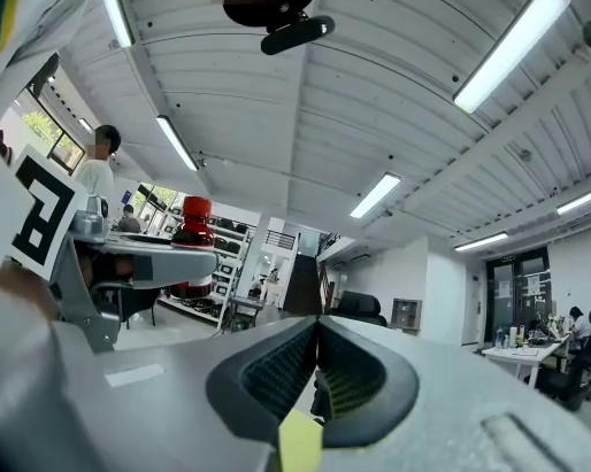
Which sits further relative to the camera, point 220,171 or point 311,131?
point 220,171

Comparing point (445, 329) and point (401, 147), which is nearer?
point (401, 147)

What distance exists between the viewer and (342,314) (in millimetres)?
1160

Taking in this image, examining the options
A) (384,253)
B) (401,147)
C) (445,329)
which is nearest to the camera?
(401,147)

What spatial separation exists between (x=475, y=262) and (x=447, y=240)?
3.942ft

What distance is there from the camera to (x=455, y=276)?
9.382 ft

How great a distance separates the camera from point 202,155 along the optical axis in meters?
2.794

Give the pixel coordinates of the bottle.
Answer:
(193, 222)

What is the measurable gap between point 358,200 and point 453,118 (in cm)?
191.8

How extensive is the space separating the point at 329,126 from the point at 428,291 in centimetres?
335.0

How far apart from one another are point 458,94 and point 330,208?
9.315 ft

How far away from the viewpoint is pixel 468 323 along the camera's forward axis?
2597 millimetres

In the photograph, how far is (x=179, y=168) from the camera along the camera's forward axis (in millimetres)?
3382

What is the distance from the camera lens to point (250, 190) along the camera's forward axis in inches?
142.56

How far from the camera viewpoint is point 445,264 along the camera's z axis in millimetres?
2907

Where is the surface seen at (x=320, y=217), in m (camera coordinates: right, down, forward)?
(0.560, -0.423, 3.953)

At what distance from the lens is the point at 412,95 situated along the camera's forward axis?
1050mm

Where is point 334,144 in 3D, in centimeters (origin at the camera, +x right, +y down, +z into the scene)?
(43.9, -110.4, 190.2)
